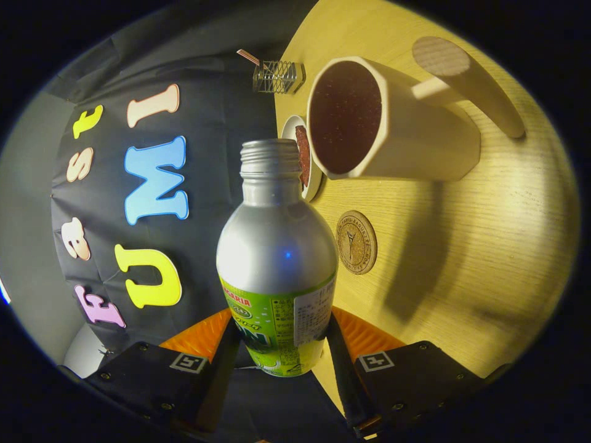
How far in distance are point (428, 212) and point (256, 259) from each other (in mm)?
152

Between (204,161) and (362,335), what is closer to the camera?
(362,335)

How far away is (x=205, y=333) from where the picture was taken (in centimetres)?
9.2

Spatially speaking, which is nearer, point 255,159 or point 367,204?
point 255,159

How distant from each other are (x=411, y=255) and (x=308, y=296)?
0.138 m

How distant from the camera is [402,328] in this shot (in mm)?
173

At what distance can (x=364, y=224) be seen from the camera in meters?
0.235

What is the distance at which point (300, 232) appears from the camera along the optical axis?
0.277 ft

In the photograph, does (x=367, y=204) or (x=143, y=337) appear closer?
(x=367, y=204)

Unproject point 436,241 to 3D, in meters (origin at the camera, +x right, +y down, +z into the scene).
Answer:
(0.122, 0.018, 0.142)

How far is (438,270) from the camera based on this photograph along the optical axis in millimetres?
139

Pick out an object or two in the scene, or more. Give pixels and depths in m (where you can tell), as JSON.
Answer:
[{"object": "silver bottle", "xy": [276, 246], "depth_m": 0.080}, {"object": "cream cup", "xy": [377, 123]}, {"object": "round cork coaster", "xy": [356, 242], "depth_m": 0.252}, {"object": "small white dish", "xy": [295, 132], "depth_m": 0.384}, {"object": "wire holder", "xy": [278, 77]}, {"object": "wooden table", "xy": [469, 258]}]

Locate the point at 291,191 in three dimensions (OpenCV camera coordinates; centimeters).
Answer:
(-0.2, -1.5, 8.8)

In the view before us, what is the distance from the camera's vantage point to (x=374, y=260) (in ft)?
0.736

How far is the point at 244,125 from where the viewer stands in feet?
2.080

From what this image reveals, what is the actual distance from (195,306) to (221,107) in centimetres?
87.5

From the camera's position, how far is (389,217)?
198 millimetres

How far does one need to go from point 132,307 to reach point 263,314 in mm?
926
